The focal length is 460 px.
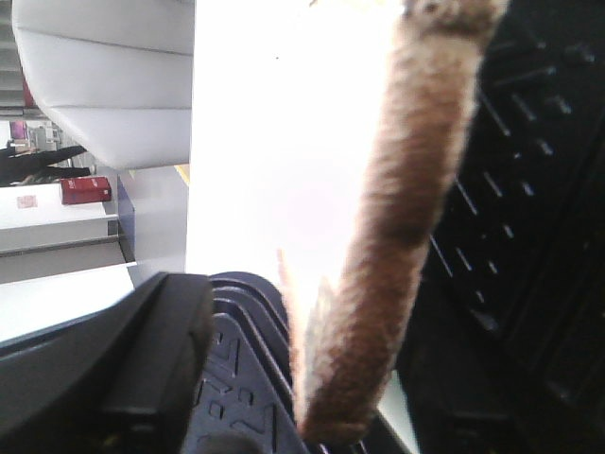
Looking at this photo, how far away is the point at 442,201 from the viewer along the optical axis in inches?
2.91

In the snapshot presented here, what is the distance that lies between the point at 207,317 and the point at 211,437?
0.076 m

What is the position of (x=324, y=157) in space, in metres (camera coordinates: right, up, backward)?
(0.005, 0.010, -0.100)

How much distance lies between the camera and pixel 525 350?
0.131m

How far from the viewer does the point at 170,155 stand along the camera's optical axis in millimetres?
1041

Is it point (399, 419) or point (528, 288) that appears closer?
point (528, 288)

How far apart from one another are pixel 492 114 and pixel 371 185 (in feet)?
0.264

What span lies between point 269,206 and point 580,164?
0.967 feet

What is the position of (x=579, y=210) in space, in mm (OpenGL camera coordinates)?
(68, -1, -116)

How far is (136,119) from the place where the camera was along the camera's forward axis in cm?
102.9

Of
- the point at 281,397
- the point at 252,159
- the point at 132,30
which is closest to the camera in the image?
the point at 281,397

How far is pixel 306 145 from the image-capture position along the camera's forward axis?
11.4cm

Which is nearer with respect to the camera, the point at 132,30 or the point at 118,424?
the point at 118,424

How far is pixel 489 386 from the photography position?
7.8cm

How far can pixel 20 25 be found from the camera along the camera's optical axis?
37.23 inches

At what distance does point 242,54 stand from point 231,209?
15.0 centimetres

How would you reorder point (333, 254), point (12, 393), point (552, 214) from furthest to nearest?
point (552, 214) > point (333, 254) > point (12, 393)

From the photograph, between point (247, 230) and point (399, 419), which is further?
point (247, 230)

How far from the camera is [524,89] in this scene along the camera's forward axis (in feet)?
0.415

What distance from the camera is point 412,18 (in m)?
0.064

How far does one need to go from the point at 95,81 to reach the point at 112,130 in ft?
0.355

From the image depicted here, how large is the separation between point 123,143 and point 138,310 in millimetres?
991

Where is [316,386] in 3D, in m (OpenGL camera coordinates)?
(0.002, -0.035, -0.090)
